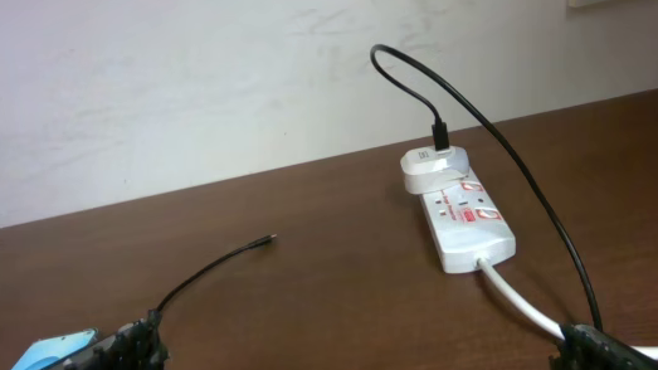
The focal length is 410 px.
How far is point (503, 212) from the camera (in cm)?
41.5
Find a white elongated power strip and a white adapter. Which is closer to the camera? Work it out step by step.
White elongated power strip: at (472, 233), depth: about 35.4 cm
White adapter: at (435, 169), depth: about 41.7 cm
Compare the depths: 35.4 < 41.7
Answer: white elongated power strip
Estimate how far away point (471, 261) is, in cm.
34.4
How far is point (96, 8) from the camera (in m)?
0.52
